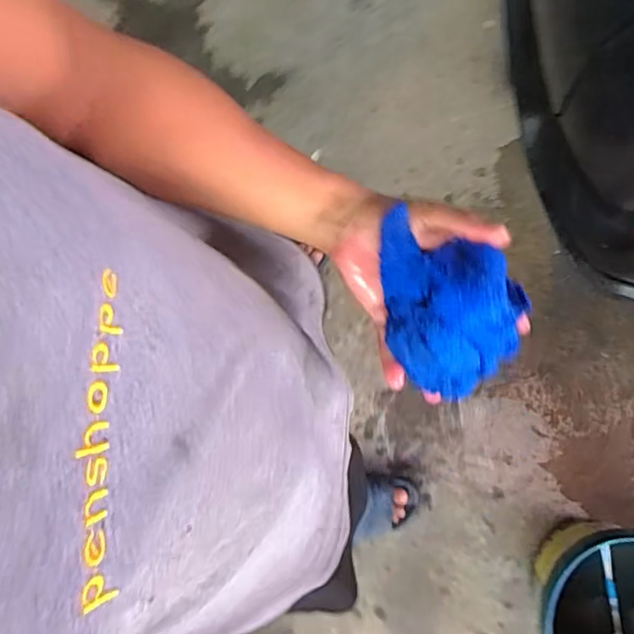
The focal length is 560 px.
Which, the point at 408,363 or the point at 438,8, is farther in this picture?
the point at 438,8

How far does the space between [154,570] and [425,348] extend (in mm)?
239

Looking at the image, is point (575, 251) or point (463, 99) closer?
point (575, 251)

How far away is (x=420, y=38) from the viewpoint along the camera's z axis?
59.76 inches

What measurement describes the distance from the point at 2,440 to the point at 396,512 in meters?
1.159

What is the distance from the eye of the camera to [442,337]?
0.434 m

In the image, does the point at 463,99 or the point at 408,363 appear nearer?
the point at 408,363

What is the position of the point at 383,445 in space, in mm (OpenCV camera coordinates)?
(163, 293, 1340)

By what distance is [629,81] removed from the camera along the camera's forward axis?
55.0 centimetres

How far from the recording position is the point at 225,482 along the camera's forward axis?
35.2cm

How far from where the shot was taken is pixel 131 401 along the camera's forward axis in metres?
0.296

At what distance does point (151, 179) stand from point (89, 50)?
0.092 metres

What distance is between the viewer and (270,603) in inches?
22.17

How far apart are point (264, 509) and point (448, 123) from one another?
1.308m

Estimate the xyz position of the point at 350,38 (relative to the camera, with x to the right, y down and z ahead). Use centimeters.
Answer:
(10.1, -84.4, 159.5)

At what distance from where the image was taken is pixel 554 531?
1.198 meters

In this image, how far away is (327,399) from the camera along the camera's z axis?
1.748 feet

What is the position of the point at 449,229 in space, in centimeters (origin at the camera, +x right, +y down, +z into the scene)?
(10.2, -6.7, 41.2)

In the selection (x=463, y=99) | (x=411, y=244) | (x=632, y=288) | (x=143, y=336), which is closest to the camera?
(x=143, y=336)

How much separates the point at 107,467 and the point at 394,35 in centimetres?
158.4

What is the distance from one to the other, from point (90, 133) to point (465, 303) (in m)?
0.280

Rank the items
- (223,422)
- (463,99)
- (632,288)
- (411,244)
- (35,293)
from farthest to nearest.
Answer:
(463,99), (632,288), (411,244), (223,422), (35,293)

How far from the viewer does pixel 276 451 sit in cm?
39.8
